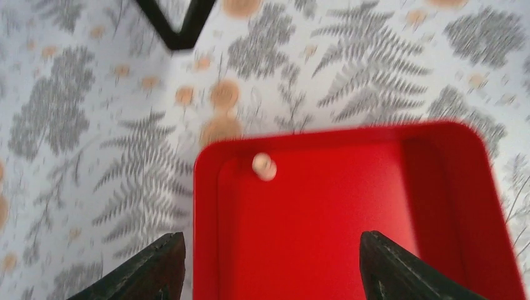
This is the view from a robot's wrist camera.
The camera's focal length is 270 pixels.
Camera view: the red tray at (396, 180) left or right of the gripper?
right
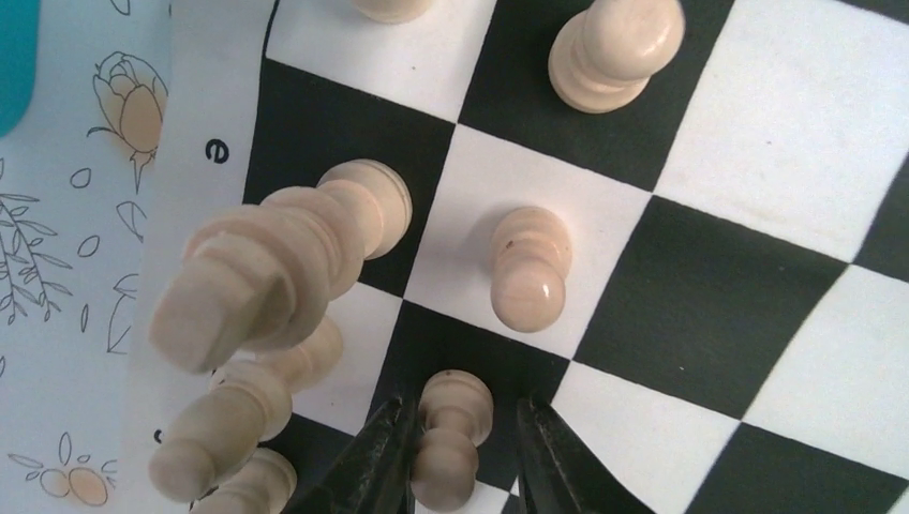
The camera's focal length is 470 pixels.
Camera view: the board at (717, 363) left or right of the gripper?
right
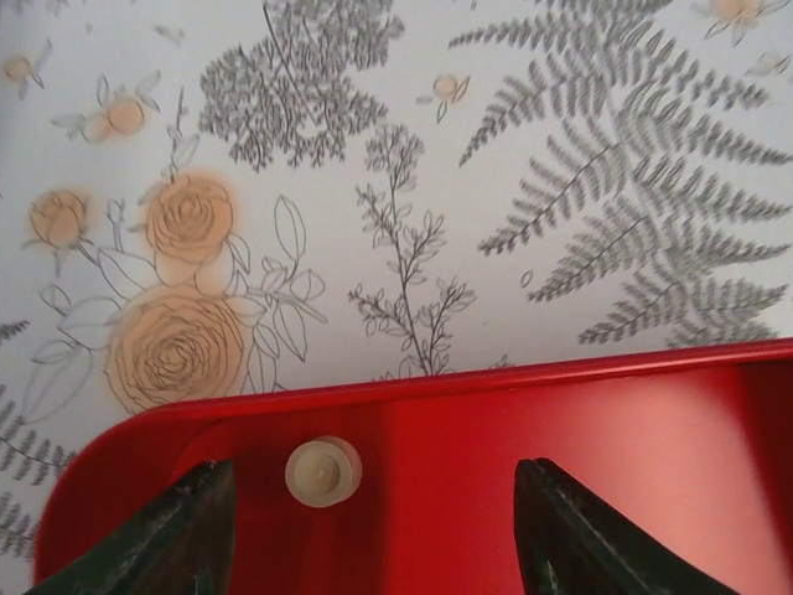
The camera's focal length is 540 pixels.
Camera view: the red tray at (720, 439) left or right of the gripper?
right
